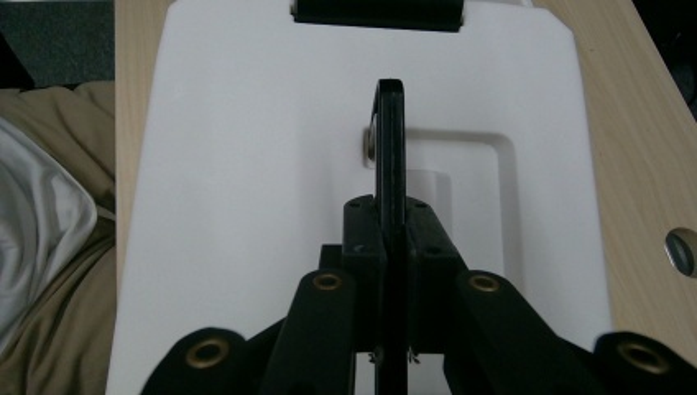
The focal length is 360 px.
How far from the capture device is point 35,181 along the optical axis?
1.169 feet

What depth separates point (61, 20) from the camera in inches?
42.76

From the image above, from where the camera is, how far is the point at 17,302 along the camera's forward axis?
323 mm

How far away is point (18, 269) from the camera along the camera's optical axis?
32.6 cm

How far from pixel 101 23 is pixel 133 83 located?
3.385 feet

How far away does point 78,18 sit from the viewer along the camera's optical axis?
1093 millimetres

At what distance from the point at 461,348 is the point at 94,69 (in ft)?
4.302

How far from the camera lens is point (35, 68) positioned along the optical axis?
1.031 metres

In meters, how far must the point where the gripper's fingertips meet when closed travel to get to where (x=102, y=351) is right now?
0.361

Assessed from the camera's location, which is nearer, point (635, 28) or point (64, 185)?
point (64, 185)

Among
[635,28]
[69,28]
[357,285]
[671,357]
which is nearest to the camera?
[671,357]

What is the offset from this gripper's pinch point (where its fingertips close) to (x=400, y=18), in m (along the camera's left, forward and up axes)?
(-0.013, 0.036, 0.081)

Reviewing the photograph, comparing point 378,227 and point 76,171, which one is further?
point 76,171

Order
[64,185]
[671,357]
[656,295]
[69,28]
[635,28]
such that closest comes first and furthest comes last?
1. [671,357]
2. [656,295]
3. [64,185]
4. [635,28]
5. [69,28]

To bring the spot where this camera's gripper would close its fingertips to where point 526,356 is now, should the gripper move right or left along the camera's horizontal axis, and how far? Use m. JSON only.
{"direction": "right", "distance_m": 0.018}

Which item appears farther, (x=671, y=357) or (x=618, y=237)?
(x=618, y=237)

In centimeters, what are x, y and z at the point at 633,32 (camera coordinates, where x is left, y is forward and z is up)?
(-34.9, 43.4, 20.2)

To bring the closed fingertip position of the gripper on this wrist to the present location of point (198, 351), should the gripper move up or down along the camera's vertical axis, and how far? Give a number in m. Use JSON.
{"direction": "down", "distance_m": 0.018}

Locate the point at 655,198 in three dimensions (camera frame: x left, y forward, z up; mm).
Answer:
(-316, 365, -1)

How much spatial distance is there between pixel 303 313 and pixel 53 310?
39.7 cm

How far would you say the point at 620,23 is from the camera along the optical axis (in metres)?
0.436

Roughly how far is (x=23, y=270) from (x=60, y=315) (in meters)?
0.053

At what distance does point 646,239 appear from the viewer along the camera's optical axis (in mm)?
348

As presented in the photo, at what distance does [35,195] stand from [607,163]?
582mm

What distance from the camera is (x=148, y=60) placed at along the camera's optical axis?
350mm

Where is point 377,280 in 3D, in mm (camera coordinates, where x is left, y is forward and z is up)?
(-6, 78, -18)

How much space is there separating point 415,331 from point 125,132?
0.344 m
